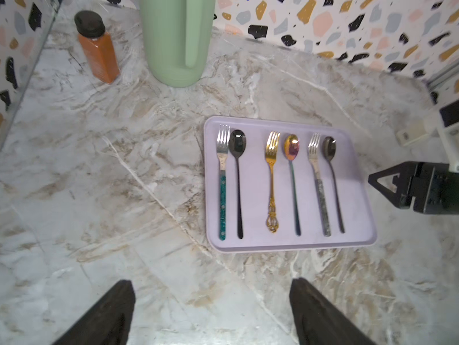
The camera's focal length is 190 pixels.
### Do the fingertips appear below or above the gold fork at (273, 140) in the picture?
In the picture, the fingertips are below the gold fork at (273, 140).

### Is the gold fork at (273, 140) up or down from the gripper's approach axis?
Go down.

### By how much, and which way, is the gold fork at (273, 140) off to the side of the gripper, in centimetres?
Best guess: 13.1 cm right.

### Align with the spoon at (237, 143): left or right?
From what I can see, right.

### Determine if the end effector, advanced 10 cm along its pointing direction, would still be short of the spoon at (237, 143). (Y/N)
Y

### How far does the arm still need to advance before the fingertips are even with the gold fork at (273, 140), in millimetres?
Estimated 352 mm.

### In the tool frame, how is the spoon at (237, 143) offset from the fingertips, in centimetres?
The gripper should go 4.8 cm right, 3.1 cm down and 32.1 cm forward.

